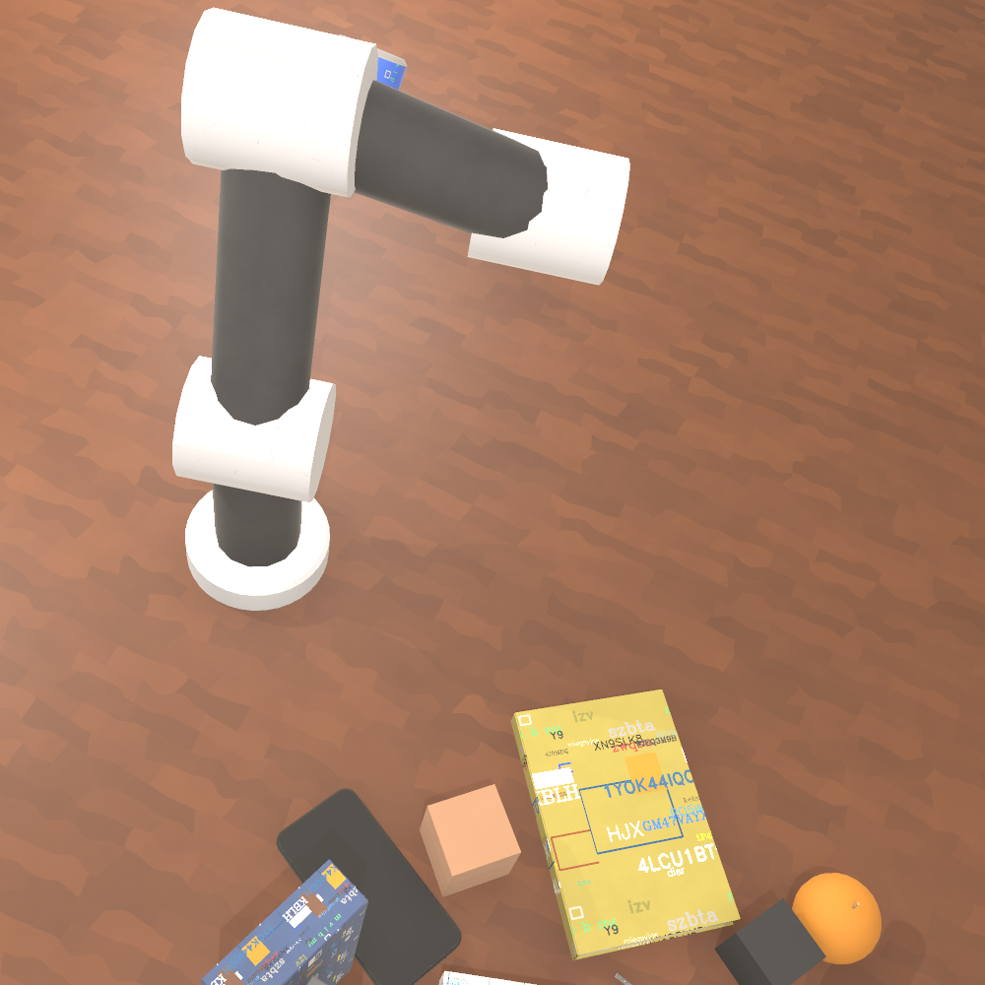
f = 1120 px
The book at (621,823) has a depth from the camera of 935 mm.
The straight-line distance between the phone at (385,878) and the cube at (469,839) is 79 mm.
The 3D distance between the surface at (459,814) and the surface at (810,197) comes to 995 mm.
